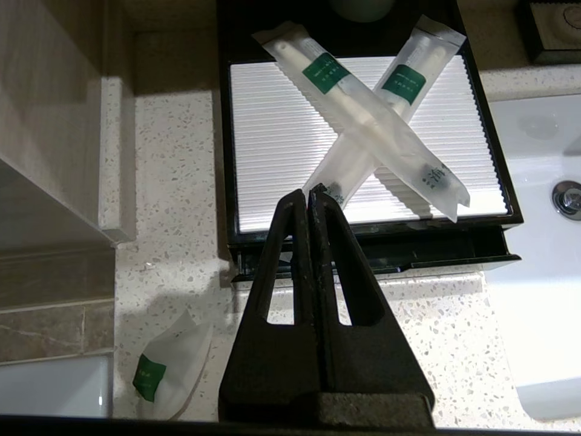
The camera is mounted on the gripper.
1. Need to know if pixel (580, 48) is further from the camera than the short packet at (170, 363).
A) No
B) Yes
B
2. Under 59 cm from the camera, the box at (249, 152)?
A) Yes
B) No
A
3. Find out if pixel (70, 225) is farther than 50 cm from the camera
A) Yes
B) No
B
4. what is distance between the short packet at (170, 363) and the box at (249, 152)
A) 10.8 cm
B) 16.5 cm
B
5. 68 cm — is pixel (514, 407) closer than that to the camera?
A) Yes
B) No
A
